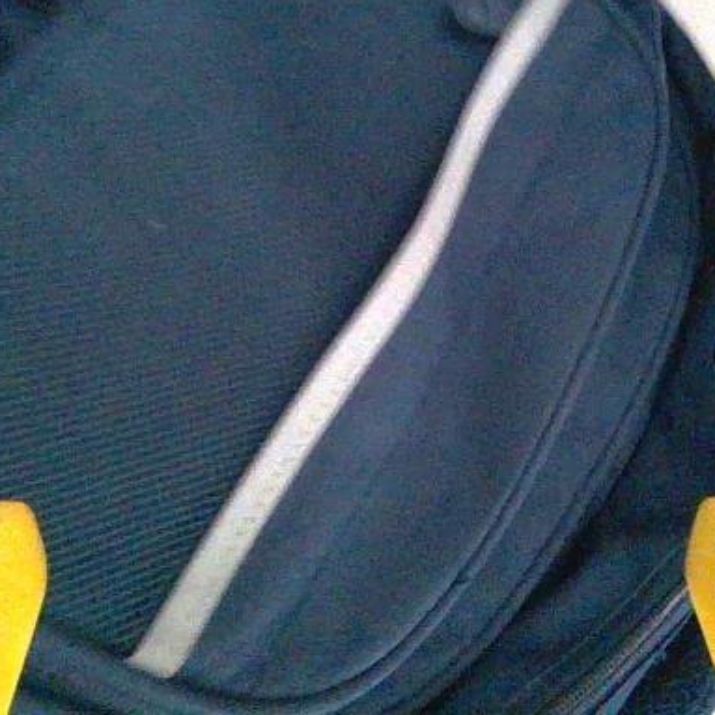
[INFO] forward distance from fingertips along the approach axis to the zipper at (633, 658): 5.7 centimeters
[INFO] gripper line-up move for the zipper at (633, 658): right by 7.0 centimeters; down by 10.0 centimeters
